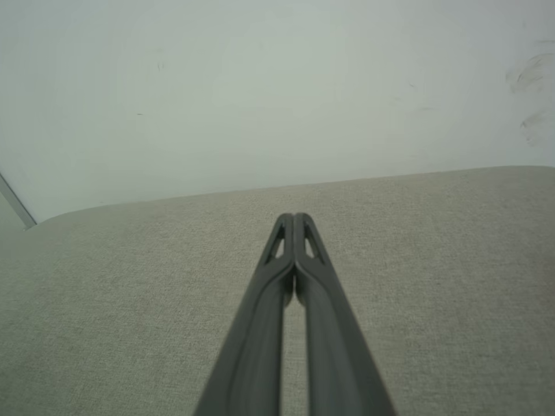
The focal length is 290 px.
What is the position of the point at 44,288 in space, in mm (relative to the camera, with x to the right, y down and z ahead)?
(-326, 112, 400)

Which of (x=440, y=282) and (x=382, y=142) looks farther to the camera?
(x=382, y=142)

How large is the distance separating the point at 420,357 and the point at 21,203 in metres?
1.281

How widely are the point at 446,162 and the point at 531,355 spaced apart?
0.495 m

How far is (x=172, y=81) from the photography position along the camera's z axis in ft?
2.113

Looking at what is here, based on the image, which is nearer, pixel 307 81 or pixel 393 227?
pixel 393 227

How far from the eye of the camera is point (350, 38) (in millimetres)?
523

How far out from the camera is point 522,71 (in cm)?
48.4

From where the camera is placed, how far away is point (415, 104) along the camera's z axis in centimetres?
55.5

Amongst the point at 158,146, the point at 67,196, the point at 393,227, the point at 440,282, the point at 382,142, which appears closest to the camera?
the point at 440,282

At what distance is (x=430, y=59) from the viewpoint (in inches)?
20.12

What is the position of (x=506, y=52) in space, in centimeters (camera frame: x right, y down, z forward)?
(41.9, -28.6, 47.6)

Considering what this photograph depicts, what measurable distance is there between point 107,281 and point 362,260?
0.328 m

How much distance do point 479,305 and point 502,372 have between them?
0.058 m

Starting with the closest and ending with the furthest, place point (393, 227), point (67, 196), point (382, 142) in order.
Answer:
point (393, 227) → point (382, 142) → point (67, 196)

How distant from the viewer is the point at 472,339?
0.213 metres

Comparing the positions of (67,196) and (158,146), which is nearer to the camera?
(158,146)

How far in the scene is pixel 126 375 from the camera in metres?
0.258

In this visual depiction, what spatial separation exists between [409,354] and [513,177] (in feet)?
1.164

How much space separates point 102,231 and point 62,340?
0.817 ft

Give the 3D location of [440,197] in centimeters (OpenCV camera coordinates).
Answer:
(23.1, -1.5, 38.6)

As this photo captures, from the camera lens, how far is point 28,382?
0.912 ft

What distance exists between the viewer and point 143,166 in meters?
0.785
